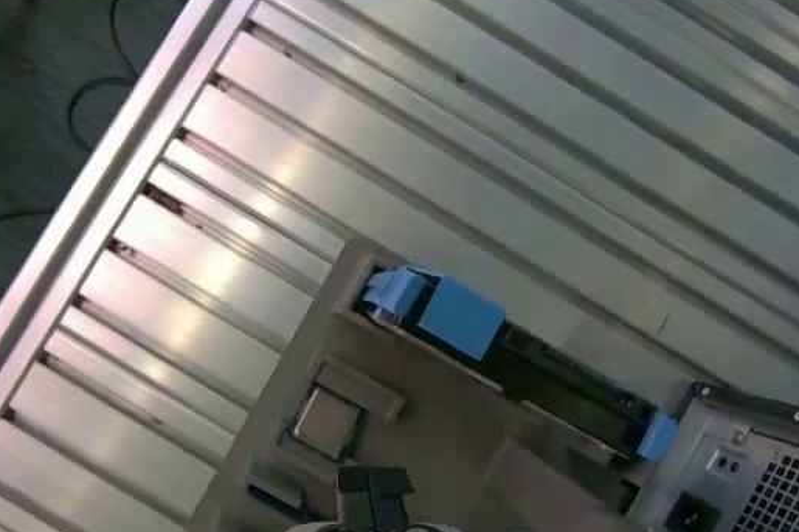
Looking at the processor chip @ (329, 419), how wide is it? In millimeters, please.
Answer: 34 mm
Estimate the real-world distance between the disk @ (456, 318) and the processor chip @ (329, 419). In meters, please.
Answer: 0.163 m
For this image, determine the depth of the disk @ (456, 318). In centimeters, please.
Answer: 22.0 cm
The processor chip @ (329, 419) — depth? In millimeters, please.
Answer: 359 mm
